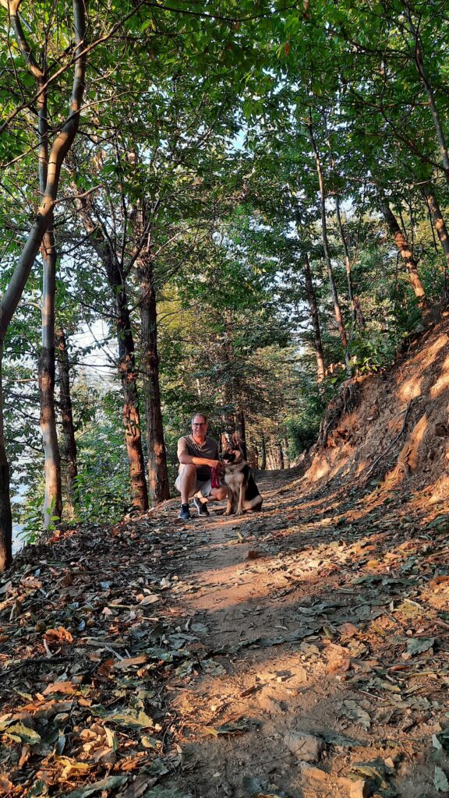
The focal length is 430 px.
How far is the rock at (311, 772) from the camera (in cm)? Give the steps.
Opposite edges: (299, 766), (326, 777)
Real span ≈ 11.9 cm
Span in pixels = √((326 − 299)² + (777 − 766)²) = 29 px
Depth = focal length × real span / span in pixels = 430 × 11.9 / 29 = 176.4 cm
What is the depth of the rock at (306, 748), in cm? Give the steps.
Opposite edges: (283, 740), (324, 749)
Real span ≈ 18.3 cm
Span in pixels = √((324 − 283)² + (749 − 740)²) = 42 px
Depth = focal length × real span / span in pixels = 430 × 18.3 / 42 = 187.4 cm
